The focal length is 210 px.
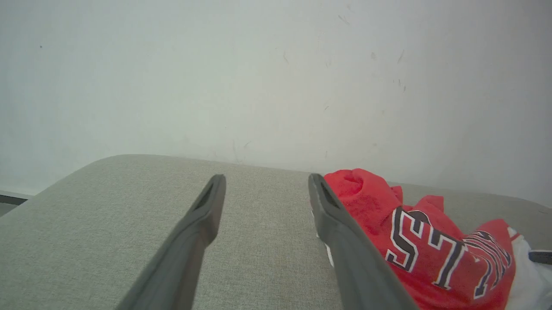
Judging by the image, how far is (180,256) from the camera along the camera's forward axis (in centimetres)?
6.2

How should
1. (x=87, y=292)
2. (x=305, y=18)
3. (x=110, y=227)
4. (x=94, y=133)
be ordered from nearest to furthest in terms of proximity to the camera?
(x=87, y=292) → (x=110, y=227) → (x=305, y=18) → (x=94, y=133)

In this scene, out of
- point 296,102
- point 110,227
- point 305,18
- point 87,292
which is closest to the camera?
point 87,292

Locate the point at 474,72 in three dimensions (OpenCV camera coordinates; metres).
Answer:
(0.478, -0.183, 0.484)

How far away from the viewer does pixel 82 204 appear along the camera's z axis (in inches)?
12.01

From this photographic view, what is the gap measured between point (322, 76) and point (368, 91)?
119 millimetres

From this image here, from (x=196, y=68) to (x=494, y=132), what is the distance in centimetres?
79.7

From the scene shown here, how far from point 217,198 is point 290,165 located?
542 millimetres

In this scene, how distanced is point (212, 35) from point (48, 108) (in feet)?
1.767

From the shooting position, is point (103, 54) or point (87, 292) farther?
point (103, 54)

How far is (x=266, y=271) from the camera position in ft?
0.741

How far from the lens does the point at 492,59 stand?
1.537 ft

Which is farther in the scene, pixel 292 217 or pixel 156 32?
pixel 156 32

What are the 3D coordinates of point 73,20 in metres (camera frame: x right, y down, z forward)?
(-0.472, -0.305, 0.475)

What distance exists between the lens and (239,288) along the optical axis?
0.210 metres

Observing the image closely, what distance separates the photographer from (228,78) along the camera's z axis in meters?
0.524

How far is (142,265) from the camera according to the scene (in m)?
0.224

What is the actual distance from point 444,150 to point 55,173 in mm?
1217

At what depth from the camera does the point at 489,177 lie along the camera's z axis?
605 millimetres

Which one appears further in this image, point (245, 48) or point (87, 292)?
point (245, 48)

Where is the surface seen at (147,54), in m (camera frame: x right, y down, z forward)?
(-0.305, -0.230, 0.506)

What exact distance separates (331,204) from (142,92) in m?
0.619

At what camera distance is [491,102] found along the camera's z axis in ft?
1.678
